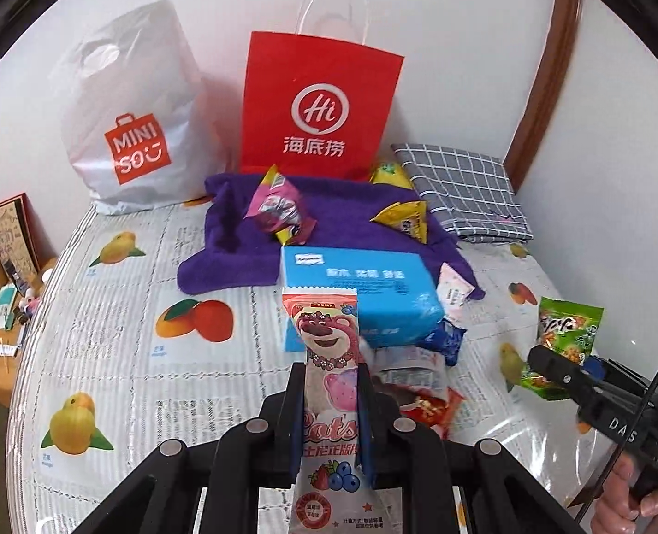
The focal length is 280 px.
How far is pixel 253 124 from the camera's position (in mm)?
375

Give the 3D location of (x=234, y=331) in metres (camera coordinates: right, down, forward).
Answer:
(-0.093, 0.062, 0.261)

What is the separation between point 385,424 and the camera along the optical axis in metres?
0.07

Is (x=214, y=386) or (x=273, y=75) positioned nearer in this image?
(x=214, y=386)

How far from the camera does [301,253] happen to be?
0.27 m

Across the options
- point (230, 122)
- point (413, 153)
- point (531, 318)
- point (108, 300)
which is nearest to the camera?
point (108, 300)

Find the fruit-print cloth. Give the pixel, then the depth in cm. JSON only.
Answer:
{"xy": [117, 330], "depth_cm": 22.8}

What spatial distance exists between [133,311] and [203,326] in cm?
8.8

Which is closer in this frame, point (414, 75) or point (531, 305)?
point (531, 305)

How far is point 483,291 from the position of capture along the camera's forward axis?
37.0cm

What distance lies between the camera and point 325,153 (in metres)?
0.43

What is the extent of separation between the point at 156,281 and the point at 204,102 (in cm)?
26.4

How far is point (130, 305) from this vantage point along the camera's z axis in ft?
0.83

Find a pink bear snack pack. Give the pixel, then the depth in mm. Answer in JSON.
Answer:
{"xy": [329, 348], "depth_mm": 106}

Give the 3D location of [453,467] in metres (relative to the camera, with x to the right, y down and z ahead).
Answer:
(0.033, 0.052, 0.055)

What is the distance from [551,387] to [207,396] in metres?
0.27

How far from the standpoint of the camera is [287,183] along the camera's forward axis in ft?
1.12

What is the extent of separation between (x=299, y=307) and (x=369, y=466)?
77 mm

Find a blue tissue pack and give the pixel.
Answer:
[361, 297]

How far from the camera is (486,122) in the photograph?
0.57m
